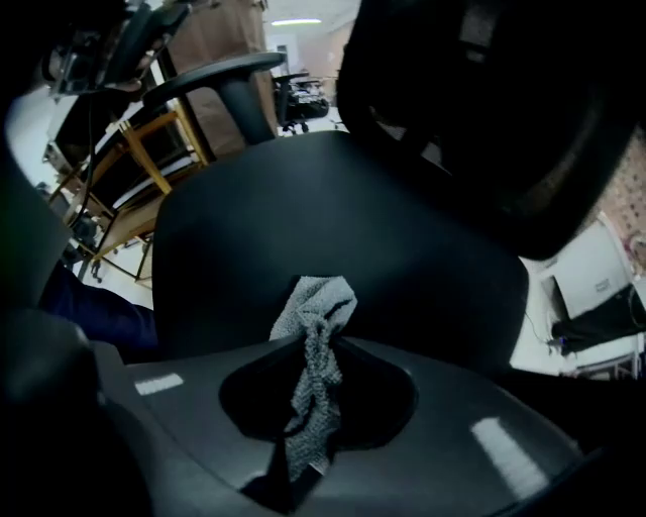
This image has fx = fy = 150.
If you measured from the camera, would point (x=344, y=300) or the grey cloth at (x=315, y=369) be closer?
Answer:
The grey cloth at (x=315, y=369).
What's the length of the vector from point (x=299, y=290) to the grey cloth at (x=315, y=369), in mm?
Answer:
Roughly 61 millimetres.
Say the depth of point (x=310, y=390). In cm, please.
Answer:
Roughly 8 centimetres.
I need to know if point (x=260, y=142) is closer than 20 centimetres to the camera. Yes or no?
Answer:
No.
